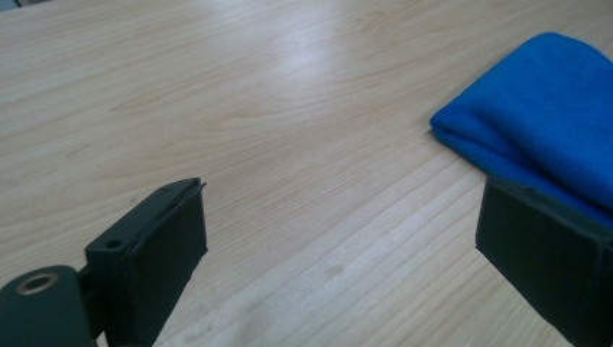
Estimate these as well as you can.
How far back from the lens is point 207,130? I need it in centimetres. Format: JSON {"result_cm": 21}
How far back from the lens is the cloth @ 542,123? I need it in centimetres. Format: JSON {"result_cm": 18}
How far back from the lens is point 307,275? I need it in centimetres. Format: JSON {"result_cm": 16}
